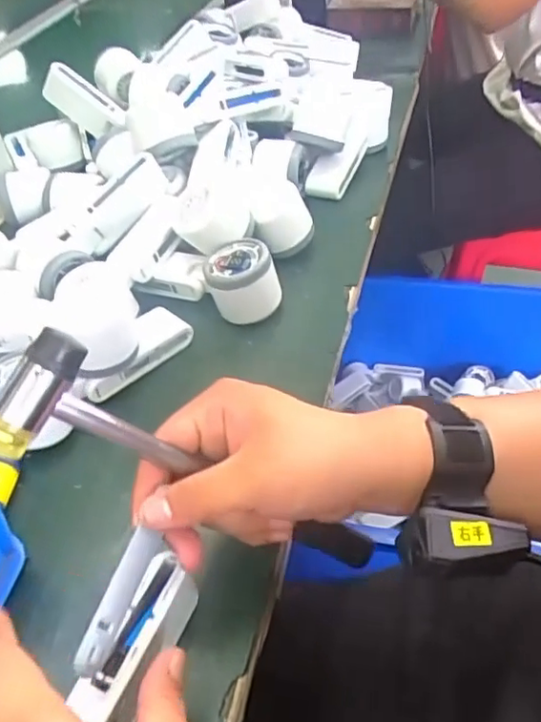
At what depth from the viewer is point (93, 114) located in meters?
0.665

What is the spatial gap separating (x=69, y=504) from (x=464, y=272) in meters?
0.992

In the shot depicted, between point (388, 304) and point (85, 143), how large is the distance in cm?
63.8

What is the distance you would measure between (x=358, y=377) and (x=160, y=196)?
76.4 centimetres

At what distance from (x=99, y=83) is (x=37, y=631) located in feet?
1.987

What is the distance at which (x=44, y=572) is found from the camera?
0.388m

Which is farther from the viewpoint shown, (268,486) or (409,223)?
(409,223)

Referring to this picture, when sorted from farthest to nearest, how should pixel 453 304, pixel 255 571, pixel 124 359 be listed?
pixel 453 304 > pixel 124 359 > pixel 255 571

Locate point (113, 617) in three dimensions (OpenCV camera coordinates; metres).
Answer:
(-0.076, 0.123, 0.293)

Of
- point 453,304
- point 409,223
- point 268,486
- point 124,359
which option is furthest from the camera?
point 409,223

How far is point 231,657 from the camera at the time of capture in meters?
0.347

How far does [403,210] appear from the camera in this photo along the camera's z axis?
4.106ft

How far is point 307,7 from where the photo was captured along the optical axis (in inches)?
37.03

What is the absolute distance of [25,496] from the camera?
0.431m

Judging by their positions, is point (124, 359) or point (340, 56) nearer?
point (124, 359)

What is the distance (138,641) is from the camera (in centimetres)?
31.7

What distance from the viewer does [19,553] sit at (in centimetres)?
38.4

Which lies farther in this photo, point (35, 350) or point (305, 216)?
point (305, 216)

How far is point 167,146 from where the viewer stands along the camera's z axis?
1.948ft

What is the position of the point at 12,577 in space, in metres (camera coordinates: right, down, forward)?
(-0.158, 0.133, 0.374)

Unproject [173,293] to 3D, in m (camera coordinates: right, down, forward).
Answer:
(-0.087, -0.061, 0.546)

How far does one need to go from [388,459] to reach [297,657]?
31.7 cm

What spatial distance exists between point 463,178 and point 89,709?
1138mm
